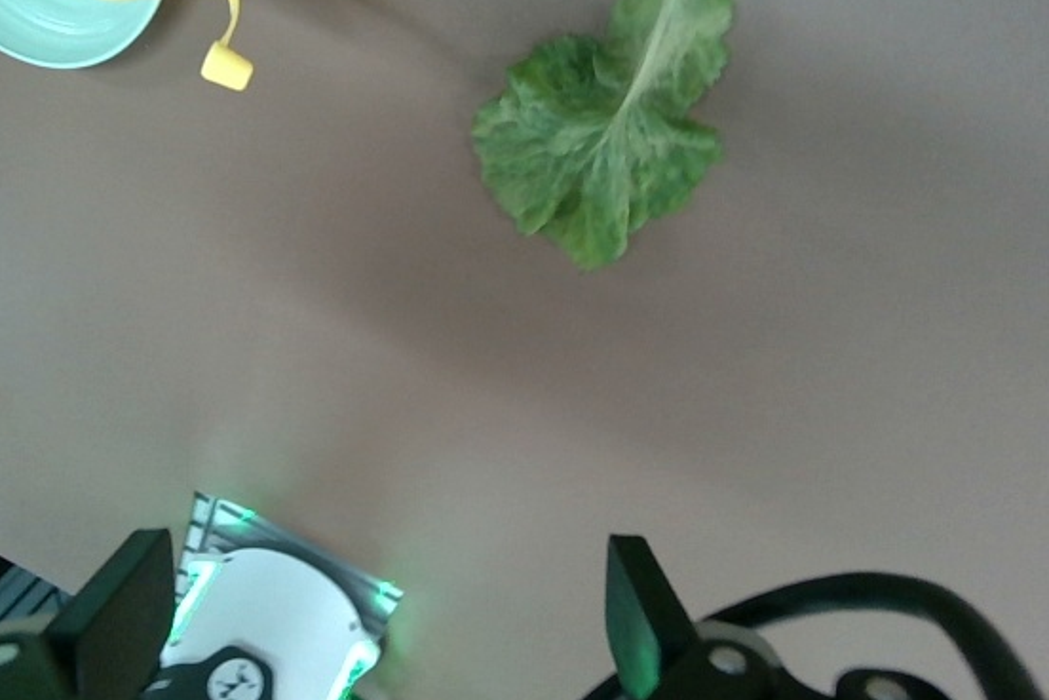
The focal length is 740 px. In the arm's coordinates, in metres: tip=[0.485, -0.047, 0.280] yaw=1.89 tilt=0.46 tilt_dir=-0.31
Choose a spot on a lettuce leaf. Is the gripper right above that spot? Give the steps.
Lettuce leaf: at (590, 151)
Where the gripper would land: (561, 167)
Offset right in the image ≈ 0.014 m
Offset up in the image ≈ 0.011 m
Image right, in the arm's axes = (cos(yaw), sin(yaw)) = (cos(1.89), sin(1.89)) = (-0.314, 0.949)
Image up, in the arm's axes = (-sin(yaw), cos(yaw)) = (-0.949, -0.314)
Move = offset right × image right + offset up × image up = 0.014 × (-0.314, 0.949) + 0.011 × (-0.949, -0.314) = (-0.015, 0.010) m
Goal = tip + move = (0.485, -0.047) + (-0.015, 0.010) = (0.470, -0.037) m
Distance to move = √((-0.015)² + 0.010²) = 0.018 m
Lined up (within 0.02 m)? 0.018 < 0.02, so yes
